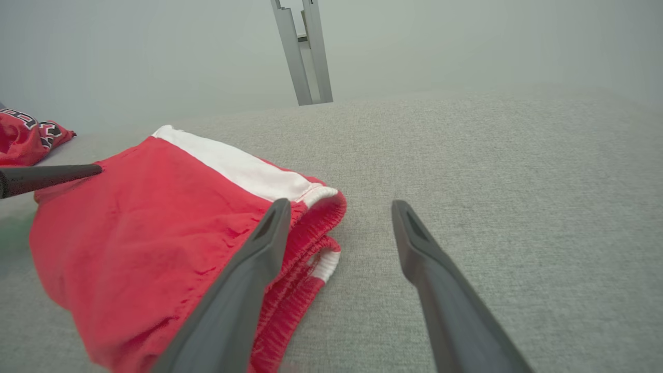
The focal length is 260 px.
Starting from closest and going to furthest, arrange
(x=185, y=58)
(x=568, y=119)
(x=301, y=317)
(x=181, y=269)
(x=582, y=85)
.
(x=181, y=269)
(x=301, y=317)
(x=568, y=119)
(x=582, y=85)
(x=185, y=58)

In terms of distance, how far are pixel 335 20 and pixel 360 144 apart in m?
0.438

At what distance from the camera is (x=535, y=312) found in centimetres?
12.7

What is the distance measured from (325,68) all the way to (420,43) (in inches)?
8.88

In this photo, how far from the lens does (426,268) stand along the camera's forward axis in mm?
75

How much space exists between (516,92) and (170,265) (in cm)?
39.5

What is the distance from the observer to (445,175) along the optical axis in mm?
208

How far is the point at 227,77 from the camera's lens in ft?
2.163

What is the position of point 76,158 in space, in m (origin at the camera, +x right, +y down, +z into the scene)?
(-0.370, -0.038, 0.359)

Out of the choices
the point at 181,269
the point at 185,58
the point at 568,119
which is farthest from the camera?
the point at 185,58

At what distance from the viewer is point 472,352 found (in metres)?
0.055

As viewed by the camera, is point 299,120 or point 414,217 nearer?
point 414,217

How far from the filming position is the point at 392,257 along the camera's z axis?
0.526 ft

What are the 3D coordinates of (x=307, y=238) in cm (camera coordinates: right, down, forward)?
(-1.2, 2.9, 13.7)

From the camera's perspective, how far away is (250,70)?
64.3 centimetres

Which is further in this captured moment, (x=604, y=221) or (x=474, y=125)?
(x=474, y=125)

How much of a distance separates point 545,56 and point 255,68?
69.1 centimetres

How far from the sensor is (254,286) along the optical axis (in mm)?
72

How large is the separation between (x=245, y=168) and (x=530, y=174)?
21.6 centimetres

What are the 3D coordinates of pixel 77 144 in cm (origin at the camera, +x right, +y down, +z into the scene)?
(-42.8, -6.8, 41.6)

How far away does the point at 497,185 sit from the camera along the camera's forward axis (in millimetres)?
192

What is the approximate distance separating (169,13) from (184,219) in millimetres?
657

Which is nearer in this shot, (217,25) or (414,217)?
(414,217)
